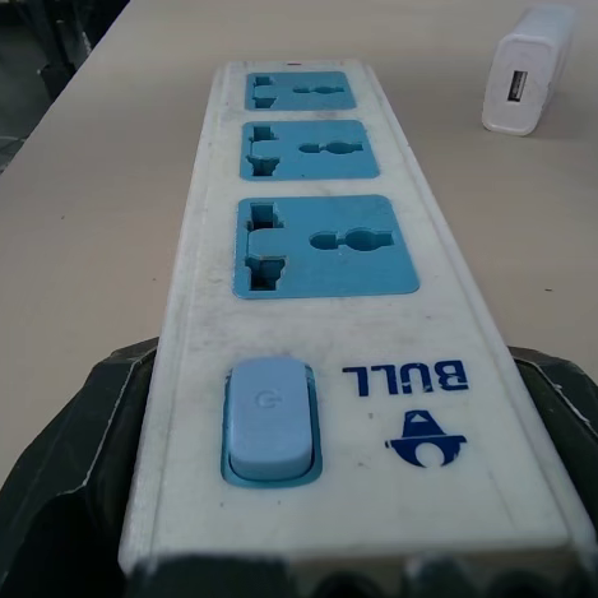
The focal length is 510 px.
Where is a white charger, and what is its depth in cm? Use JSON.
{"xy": [532, 56], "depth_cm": 18.4}
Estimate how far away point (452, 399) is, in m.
0.067
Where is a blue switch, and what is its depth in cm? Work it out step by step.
Position in the image: (270, 446)
Edge pixels: (270, 357), (270, 481)
Size in pixels = 481 - 357 = 124 px
True size: about 1.6 cm
Depth = focal length * true size / size in pixels = 510 * 1.6 / 124 = 6.6 cm
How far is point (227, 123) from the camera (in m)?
0.134
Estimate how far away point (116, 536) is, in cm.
6.2
